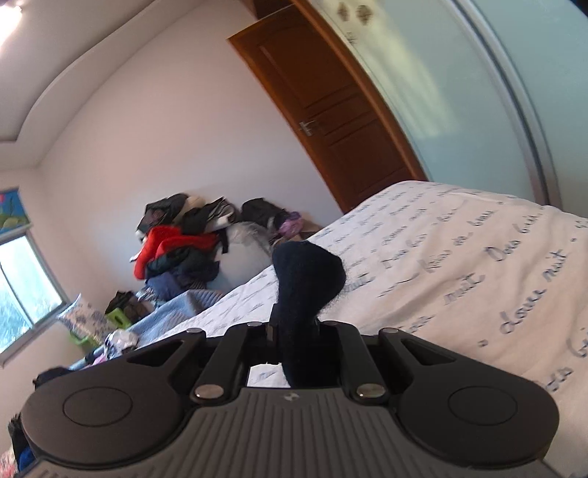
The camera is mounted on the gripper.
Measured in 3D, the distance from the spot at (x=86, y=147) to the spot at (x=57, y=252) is 1.2 meters.
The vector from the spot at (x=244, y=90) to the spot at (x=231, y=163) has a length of 0.7 meters.
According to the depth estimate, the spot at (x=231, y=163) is 2.3 meters from the camera.
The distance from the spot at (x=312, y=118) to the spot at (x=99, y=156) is 2.1 meters.
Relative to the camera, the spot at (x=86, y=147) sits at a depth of 2.2 meters.
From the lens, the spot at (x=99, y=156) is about 2.2 meters away.
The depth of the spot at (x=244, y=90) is 2.1 meters.
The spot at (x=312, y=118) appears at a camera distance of 2.2 meters.
